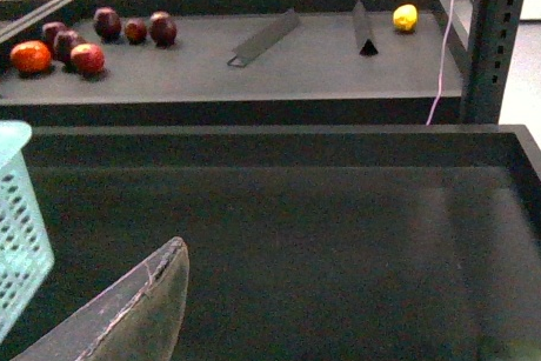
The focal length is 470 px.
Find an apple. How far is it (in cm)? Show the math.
Position in the image: (107, 24)
Opposite edges: (104, 7), (110, 40)
Size in the image = √((110 - 104)² + (40 - 7)²) = 34 px
Real size ≈ 9.6 cm
Depth = focal length × real size / size in the image = 470 × 9.6 / 34 = 132.7 cm
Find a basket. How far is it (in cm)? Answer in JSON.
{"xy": [7, 248], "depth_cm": 49.8}
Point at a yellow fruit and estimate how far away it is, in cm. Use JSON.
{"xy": [405, 15], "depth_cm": 131.6}
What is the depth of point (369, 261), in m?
0.634
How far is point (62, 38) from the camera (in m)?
1.198
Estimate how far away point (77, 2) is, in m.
1.493
